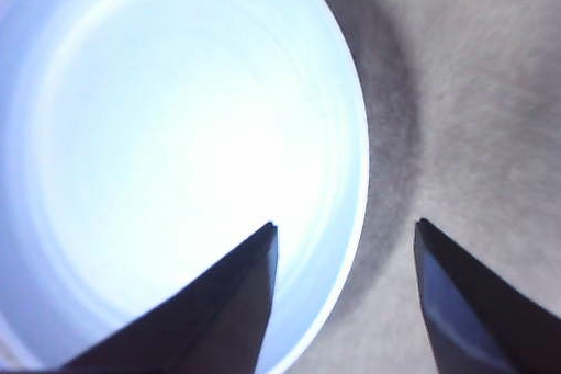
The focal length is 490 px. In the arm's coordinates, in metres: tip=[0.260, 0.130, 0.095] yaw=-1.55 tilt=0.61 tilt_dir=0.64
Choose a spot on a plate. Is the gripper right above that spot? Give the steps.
Plate: pixel (176, 108)
Going straight down, the gripper lands at: (410, 217)
Offset right in the image ≈ -0.104 m
Offset up in the image ≈ 0.044 m
Image right, in the arm's axes = (cos(yaw), sin(yaw)) = (cos(-1.55), sin(-1.55)) = (0.021, -1.000)
Image up, in the arm's axes = (-sin(yaw), cos(yaw)) = (1.000, 0.021)
Move = offset right * image right + offset up * image up = -0.104 * (0.021, -1.000) + 0.044 * (1.000, 0.021) = (0.042, 0.105) m
Goal = tip + move = (0.260, 0.130) + (0.042, 0.105) = (0.302, 0.235) m
Distance to move = sqrt(0.042^2 + 0.105^2) = 0.113 m
Lined up (within 0.02 m)? 0.113 >= 0.02, so no
